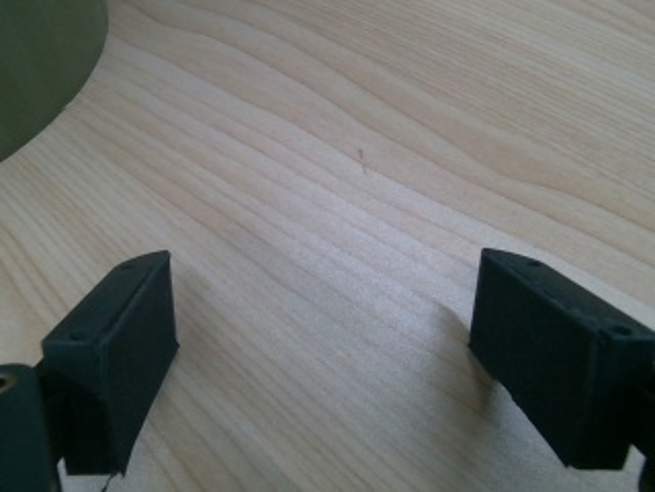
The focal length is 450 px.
Question: Depth check: which is nearer the camera, the spot at (508, 187) or the spot at (183, 310)?
A) the spot at (508, 187)
B) the spot at (183, 310)
Answer: B

Question: Depth to the spot at (418, 468), please.
A) 6.4 inches
B) 3.7 inches
Answer: B

Question: Report the depth value at the spot at (9, 312).
A) 2.6 inches
B) 4.0 inches
Answer: B

Question: In three-dimensional space, how far apart are the spot at (1, 191) and the spot at (418, 468)?
A) 8.7 inches
B) 5.1 inches
C) 14.9 inches
D) 3.0 inches
Answer: B

Question: How much further from the camera does the spot at (1, 191) appear to be than the spot at (64, 452)?
A) 2.3 inches
B) 6.1 inches
C) 3.8 inches
D) 1.4 inches
Answer: A

Question: Find the distance between the spot at (330, 195) and the camera.
A) 3.1 inches
B) 4.9 inches
Answer: B

Question: Let me check the distance from the spot at (183, 310) to the spot at (9, 312).
A) 5.4 inches
B) 2.5 inches
C) 3.7 inches
D) 1.7 inches
Answer: D

Question: The spot at (64, 452) to the spot at (508, 187), how far?
A) 21.3 inches
B) 4.8 inches
C) 10.2 inches
Answer: B

